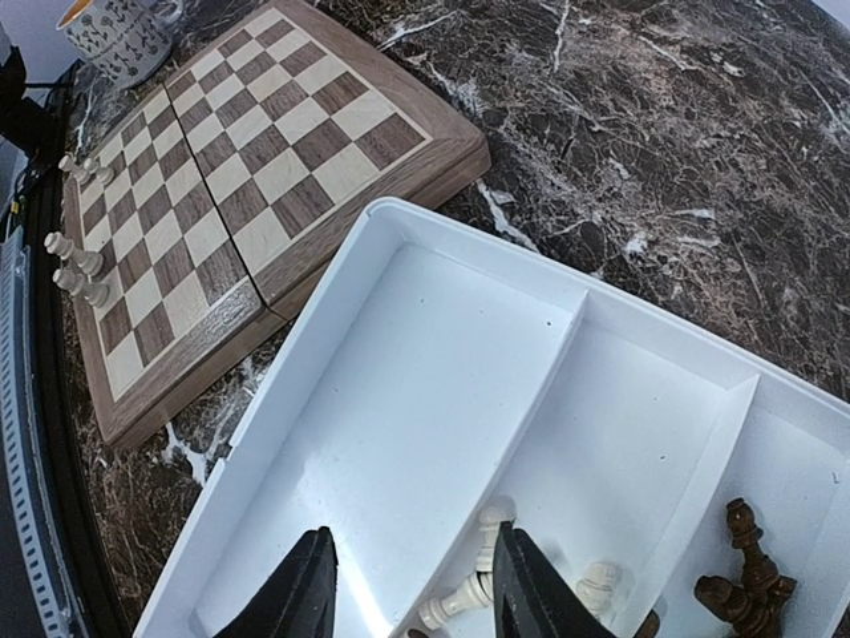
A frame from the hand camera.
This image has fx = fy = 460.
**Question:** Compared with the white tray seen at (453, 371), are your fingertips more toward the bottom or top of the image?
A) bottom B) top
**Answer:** A)

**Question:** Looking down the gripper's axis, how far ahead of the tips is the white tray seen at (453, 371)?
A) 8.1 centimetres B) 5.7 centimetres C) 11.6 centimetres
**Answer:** C)

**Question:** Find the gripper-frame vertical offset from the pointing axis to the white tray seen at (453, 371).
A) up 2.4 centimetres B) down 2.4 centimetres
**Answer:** B)

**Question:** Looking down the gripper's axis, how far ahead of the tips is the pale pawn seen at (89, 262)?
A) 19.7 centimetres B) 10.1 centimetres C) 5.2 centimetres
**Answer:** A)

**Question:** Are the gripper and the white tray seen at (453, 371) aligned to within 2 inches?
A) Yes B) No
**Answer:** A)

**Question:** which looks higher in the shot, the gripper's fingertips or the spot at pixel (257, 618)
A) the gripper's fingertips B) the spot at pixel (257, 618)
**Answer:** A)

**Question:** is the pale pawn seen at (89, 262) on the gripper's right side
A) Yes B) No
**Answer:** B)

